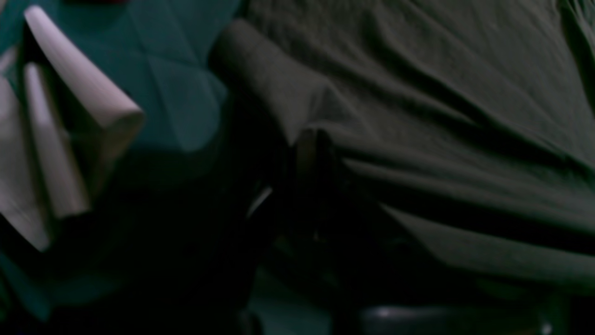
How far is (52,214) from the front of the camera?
0.144 m

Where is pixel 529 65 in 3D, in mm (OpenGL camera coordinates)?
(210, 97, -230)

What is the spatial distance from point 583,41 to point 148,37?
38.9 centimetres

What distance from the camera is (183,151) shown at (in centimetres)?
15.6

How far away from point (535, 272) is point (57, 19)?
0.370 metres

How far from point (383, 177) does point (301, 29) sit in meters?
0.124

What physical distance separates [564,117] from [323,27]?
232 mm

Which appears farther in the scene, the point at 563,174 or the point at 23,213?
the point at 563,174

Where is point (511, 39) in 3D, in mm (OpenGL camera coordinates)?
(195, 122, -232)

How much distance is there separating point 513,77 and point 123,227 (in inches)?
12.87

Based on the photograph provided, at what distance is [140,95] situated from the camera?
6.62 inches

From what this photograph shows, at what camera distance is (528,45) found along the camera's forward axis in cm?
23.4

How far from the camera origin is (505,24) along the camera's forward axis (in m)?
0.235

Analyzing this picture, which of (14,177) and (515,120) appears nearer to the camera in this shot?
(14,177)

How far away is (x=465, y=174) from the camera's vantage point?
18.2 cm

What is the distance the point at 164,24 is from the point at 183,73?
0.040 meters

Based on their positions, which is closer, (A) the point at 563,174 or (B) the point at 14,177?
(B) the point at 14,177

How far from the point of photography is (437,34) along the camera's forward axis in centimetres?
22.2

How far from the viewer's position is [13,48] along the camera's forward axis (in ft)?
0.514

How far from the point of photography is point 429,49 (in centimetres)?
21.3

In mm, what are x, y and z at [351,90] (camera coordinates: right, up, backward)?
(36, 58, -184)
